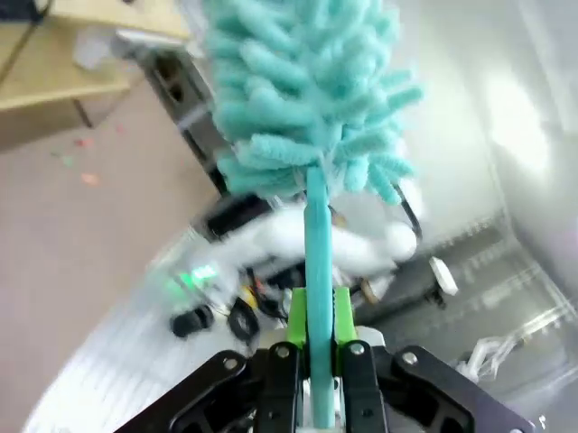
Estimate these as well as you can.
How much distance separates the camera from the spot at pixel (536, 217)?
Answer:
~2.79 m.
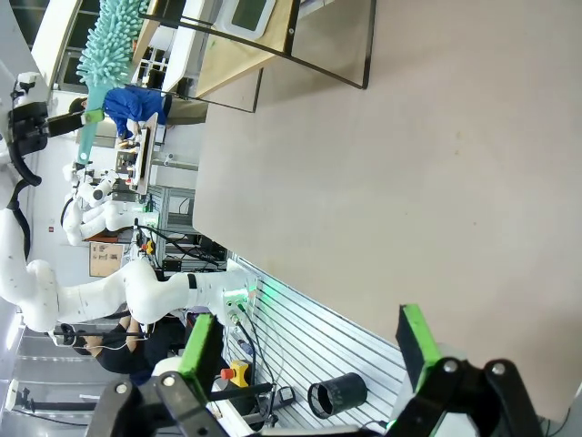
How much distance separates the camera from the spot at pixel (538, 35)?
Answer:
~0.25 m.
